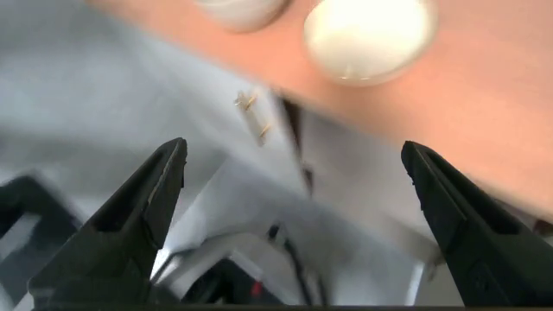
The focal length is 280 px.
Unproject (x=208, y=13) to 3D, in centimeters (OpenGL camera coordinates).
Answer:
(-8.9, 18.7, -37.4)

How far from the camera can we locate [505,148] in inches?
10.47

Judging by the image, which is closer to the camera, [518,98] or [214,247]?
[518,98]

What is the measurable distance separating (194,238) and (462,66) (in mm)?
1055

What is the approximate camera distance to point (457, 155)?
27.1 cm

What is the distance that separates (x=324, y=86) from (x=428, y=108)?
11.5cm

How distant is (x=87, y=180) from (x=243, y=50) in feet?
1.967

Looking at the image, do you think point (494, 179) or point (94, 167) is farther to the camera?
point (94, 167)

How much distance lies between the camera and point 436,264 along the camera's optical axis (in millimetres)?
745

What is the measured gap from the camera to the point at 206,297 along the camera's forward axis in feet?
2.550

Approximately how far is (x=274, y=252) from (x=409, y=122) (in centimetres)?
61.2

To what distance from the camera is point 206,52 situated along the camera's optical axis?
0.410m

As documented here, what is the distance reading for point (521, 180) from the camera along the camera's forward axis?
0.250 meters

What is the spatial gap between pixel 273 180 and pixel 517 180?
0.854 meters

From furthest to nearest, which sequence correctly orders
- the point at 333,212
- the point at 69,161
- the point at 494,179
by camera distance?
the point at 333,212, the point at 69,161, the point at 494,179

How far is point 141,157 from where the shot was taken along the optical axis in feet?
2.738

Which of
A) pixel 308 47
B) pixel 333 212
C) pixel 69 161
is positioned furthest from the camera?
pixel 333 212

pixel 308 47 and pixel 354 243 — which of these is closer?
pixel 308 47

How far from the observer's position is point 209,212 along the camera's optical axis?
1.135 meters

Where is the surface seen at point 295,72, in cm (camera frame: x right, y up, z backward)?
(2.4, 10.5, -36.1)

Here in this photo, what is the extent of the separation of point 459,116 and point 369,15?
0.534 ft

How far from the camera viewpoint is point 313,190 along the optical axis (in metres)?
0.962

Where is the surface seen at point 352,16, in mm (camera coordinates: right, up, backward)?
(96, 174, -357)
